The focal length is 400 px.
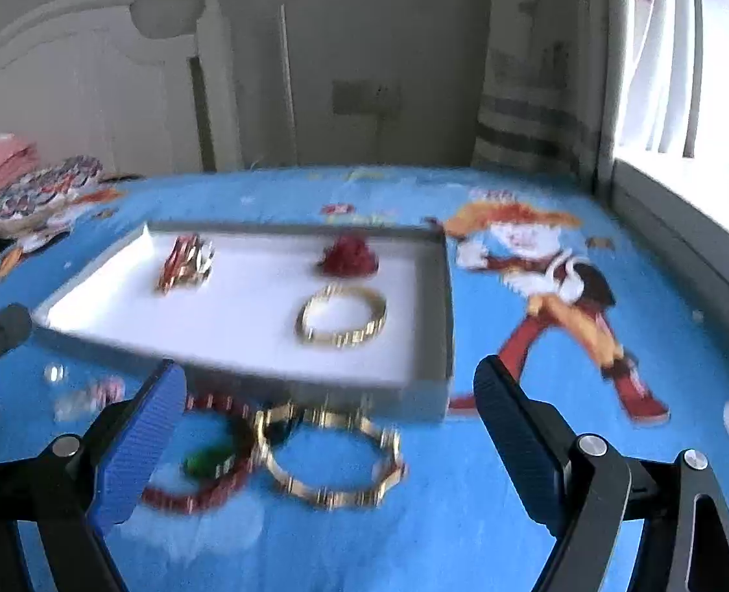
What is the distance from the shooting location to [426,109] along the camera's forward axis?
3.105 ft

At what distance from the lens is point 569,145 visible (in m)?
0.623

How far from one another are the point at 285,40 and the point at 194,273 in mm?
772

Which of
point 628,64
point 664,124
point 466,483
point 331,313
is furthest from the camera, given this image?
point 664,124

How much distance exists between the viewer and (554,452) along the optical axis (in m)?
0.070

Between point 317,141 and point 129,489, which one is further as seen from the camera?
point 317,141

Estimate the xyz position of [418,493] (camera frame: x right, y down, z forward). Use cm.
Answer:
(2.6, 9.3, 17.0)

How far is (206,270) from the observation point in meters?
0.321

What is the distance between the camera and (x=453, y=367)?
7.60 inches

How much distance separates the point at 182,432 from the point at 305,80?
96.4 centimetres

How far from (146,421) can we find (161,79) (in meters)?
1.150

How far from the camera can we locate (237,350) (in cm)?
25.2

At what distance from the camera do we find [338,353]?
249mm

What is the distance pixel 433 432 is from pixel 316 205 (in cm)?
33.0

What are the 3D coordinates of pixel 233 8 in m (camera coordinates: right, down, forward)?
(-0.333, -0.749, 0.805)

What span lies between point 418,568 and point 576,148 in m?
0.643

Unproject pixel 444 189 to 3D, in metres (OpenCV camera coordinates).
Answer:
(0.105, -0.137, 0.499)

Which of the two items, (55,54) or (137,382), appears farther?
(55,54)

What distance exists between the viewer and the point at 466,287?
0.311 m

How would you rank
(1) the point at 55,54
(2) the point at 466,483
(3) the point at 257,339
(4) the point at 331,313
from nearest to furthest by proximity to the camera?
(2) the point at 466,483 < (3) the point at 257,339 < (4) the point at 331,313 < (1) the point at 55,54

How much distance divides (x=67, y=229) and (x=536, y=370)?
0.574 m

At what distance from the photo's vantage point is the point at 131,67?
87.1 centimetres

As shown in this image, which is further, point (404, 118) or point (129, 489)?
point (404, 118)
